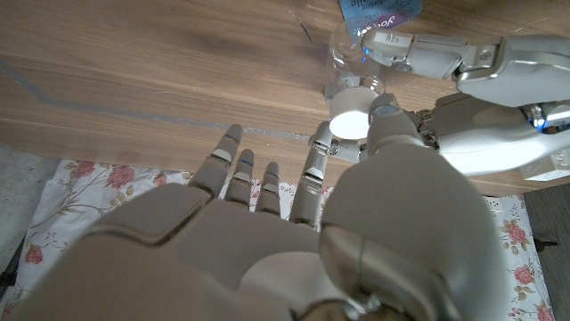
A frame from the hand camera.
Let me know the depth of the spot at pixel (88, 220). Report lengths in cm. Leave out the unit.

49.1

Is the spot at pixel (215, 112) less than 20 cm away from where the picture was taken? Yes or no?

No.

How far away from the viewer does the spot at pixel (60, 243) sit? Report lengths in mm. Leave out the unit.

463

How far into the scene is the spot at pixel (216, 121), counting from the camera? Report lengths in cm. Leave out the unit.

35.4

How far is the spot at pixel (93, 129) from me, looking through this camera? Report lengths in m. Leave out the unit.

0.385

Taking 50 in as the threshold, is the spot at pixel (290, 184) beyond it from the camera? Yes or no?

No.

